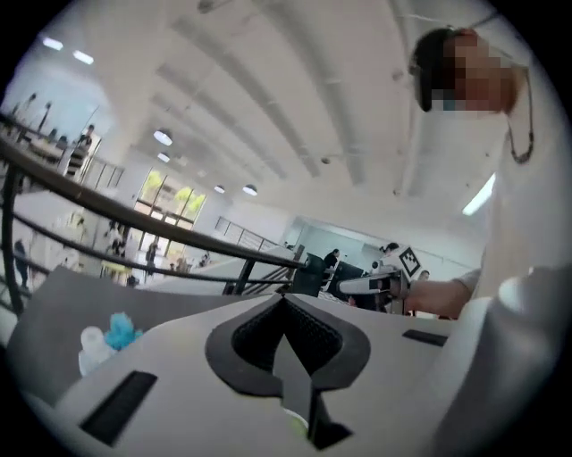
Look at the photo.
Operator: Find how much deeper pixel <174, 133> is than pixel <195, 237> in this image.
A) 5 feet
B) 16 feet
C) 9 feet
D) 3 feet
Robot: C)
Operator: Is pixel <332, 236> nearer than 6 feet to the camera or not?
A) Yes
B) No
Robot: B)
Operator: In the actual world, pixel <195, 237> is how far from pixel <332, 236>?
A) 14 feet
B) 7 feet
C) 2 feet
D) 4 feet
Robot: A)
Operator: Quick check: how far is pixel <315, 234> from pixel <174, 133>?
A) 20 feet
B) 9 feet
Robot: A)
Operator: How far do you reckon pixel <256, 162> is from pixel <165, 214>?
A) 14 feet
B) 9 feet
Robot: A)
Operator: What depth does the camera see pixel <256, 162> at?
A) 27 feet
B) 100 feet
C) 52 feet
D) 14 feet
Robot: D)
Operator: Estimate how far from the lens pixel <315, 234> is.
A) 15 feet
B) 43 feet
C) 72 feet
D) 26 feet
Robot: A)
